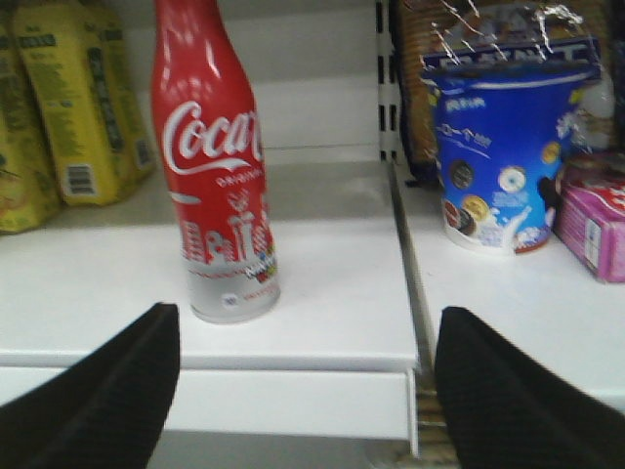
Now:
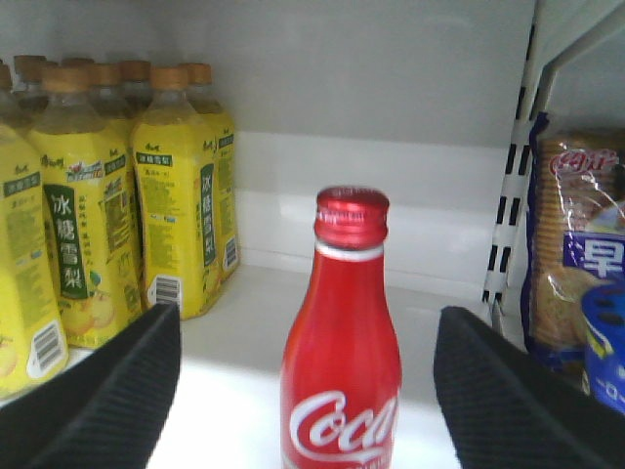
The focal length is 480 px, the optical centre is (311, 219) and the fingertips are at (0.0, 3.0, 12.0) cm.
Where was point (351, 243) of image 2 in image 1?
out of view
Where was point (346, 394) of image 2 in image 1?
[199, 104]
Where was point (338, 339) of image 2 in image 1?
[184, 59]
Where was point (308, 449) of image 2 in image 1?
[182, 167]
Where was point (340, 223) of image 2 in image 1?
out of view
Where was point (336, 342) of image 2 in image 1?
[183, 62]
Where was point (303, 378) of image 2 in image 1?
[164, 101]
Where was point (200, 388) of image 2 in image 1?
[118, 239]
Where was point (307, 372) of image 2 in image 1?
[165, 95]
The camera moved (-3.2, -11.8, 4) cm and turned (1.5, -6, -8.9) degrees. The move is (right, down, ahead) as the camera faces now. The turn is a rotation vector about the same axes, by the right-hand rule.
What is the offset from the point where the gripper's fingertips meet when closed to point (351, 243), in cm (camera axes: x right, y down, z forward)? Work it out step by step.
In image 1: out of view, so can't triangulate
Depth ≈ 17.5 cm
Right of the camera = (x − centre x) × depth ÷ focal length = (351 − 311) × 17.5 ÷ 480 = 1.5 cm
Down from the camera = (y − centre y) × depth ÷ focal length = (243 − 219) × 17.5 ÷ 480 = 0.9 cm
Offset = (right, down, depth) − fingertips = (1.5, 0.9, 17.5) − (0.0, 3.0, 12.0) = (1.5, -2.1, 5.5) cm
Would closing now pinch that exact spot? no
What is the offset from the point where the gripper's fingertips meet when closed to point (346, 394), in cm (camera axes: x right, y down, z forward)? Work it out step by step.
In image 1: (199, 104)
Lens distortion: small
Without the rotation = (199, 104) rotated by (-1.5, 6, 8.9) degrees = (269, 107)
Shift in y = 107 − 394 = -287 px
Pixels from centre = 107 − 219 = -112 px
Depth = (focal length × move down − pixels from centre × move ahead) ÷ shift = (480 × (-11.8) − (-112) × 4) ÷ (-287) = (-5664 − (-448)) ÷ (-287) = -5216 ÷ (-287) = 18.2 cm
Right of the camera = (x − centre x) × depth ÷ focal length = (346 − 311) × 18.2 ÷ 480 = 1.3 cm
Down from the camera = (y − centre y) × depth ÷ focal length = (394 − 219) × 18.2 ÷ 480 = 6.6 cm
Offset = (right, down, depth) − fingertips = (1.3, 6.6, 18.2) − (0.0, 3.0, 12.0) = (1.3, 3.6, 6.2) cm
Would closing now pinch that exact spot? no
